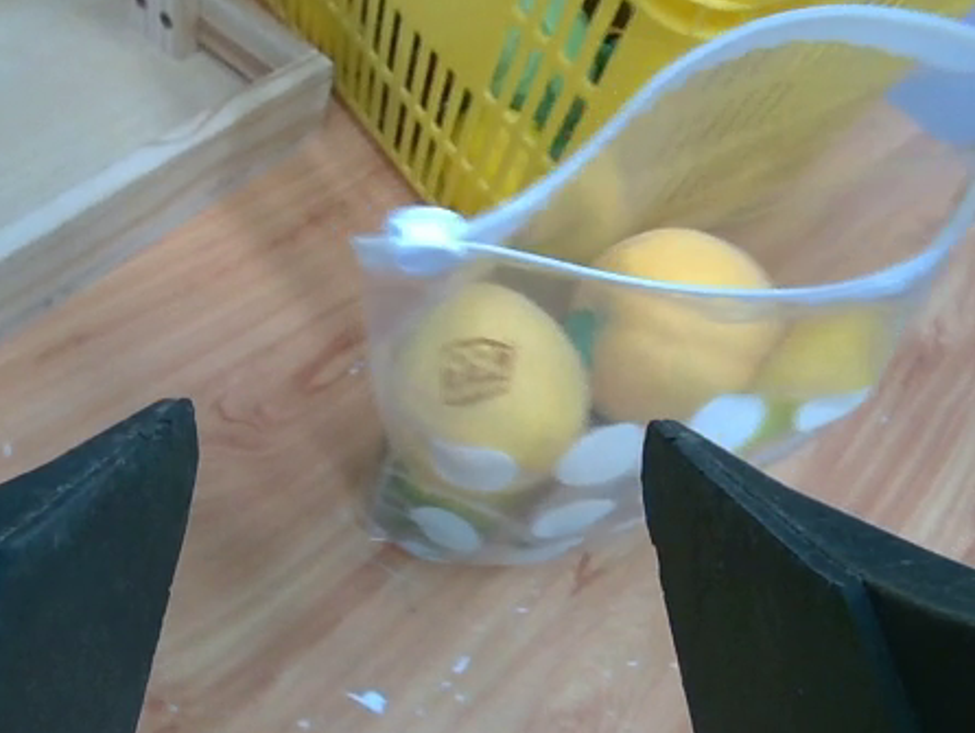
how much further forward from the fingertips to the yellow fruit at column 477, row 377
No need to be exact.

0.06 meters.

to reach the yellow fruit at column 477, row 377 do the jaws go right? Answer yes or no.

Yes.

